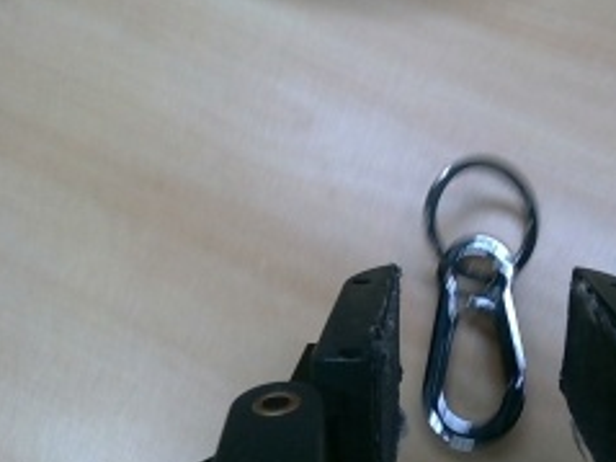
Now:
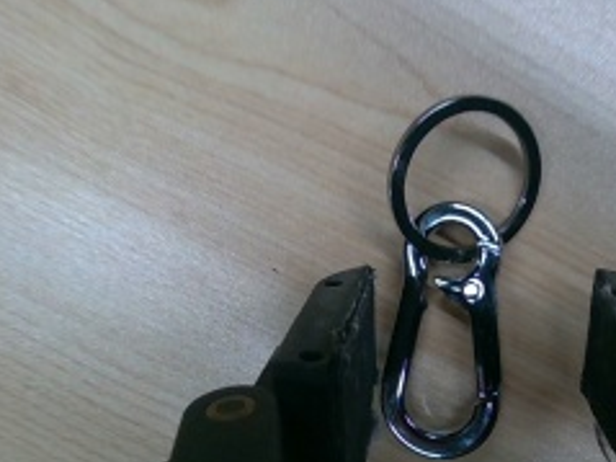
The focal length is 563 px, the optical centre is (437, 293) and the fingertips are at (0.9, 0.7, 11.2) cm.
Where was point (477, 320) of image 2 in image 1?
[499, 330]
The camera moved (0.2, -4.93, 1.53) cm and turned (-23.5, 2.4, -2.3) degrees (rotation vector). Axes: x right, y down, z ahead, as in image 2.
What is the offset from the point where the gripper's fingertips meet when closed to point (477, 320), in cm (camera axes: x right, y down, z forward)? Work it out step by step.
Same point in image 1: (499, 330)
Lens distortion: small
Without the rotation = (499, 330) rotated by (23.5, -2.4, 2.3) degrees = (481, 94)
Parallax in y = 94 - 320 = -226 px
Pixels from centre = 94 - 293 = -199 px
Depth = (focal length * move down - pixels from centre * move ahead) / parallax = (563 * (-4.93) - (-199) * 1.53) / (-226) = (-2775.59 - (-304.47)) / (-226) = -2471.12 / (-226) = 10.9 cm
Right of the camera = (x - centre x) * depth / focal length = (477 - 437) * 10.9 / 563 = 0.8 cm
Down from the camera = (y - centre y) * depth / focal length = (320 - 293) * 10.9 / 563 = 0.5 cm
Offset = (right, down, depth) - fingertips = (0.8, 0.5, 10.9) - (0.9, 0.7, 11.2) = (-0.1, -0.2, -0.3) cm
Between the fingers? yes
